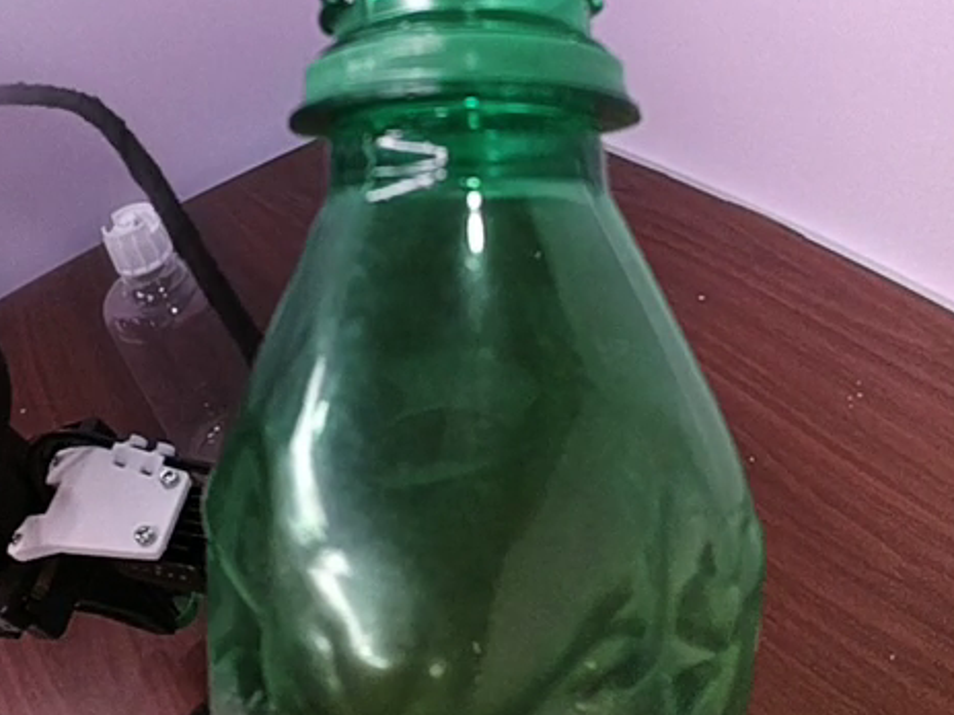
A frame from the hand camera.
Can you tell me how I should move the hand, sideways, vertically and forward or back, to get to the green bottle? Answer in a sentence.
From the current fingertip position, the green bottle is reached by moving 0.1 cm to the right, 4.9 cm up and 2.2 cm back.
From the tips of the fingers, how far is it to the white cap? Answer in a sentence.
The gap between the jaw tips and the white cap is about 29.3 cm.
